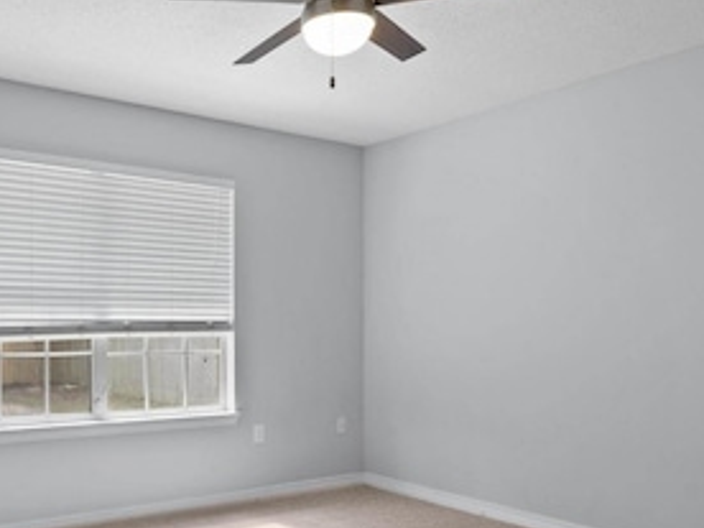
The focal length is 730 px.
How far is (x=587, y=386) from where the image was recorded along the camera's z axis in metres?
4.41

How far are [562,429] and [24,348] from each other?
3087 millimetres

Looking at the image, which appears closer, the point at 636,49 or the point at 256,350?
the point at 636,49

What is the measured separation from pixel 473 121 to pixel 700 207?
146 centimetres

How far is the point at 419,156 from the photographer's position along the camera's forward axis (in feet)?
17.4

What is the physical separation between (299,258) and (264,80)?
151 centimetres

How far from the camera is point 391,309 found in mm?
5430

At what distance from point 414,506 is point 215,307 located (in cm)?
182

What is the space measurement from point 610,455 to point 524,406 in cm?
55

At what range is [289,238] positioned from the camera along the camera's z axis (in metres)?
5.18

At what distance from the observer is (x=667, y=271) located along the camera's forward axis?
4.17 meters

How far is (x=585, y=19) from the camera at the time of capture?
12.0 ft

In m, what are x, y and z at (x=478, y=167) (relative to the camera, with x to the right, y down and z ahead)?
(0.73, -0.59, 4.98)

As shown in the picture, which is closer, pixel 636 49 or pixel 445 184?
pixel 636 49

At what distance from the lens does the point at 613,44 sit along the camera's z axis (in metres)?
4.00

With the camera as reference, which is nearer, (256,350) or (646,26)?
(646,26)

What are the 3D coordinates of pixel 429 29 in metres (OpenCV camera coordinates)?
(0.31, -1.05, 3.57)

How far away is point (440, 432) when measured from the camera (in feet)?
16.6

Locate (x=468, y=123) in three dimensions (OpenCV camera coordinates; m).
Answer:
(0.68, -0.88, 5.06)

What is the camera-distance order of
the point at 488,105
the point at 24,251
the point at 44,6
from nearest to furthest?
the point at 44,6 < the point at 24,251 < the point at 488,105

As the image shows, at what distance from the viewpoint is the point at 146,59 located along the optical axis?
3644 mm

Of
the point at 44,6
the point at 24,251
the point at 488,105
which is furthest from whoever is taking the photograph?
the point at 488,105

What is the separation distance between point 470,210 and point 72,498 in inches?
120
